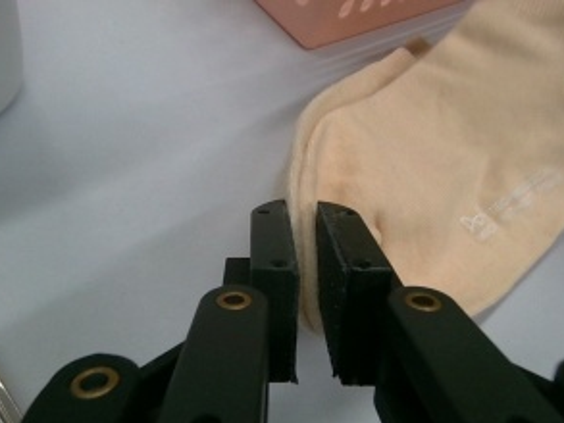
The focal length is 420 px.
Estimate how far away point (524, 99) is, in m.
0.17
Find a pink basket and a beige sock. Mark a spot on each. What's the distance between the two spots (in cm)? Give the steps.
Pink basket: pixel (320, 22), depth ~ 18.0 cm
Beige sock: pixel (462, 156), depth ~ 17.3 cm
Difference in the image plane ~ 8.3 cm
Depth difference = 18.0 - 17.3 = 0.7 cm
Total distance = sqrt(difference in the image plane**2 + depth difference**2) = sqrt(8.3**2 + 0.7**2) = 8.3 cm
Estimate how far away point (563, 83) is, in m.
0.17
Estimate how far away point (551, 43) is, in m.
0.17
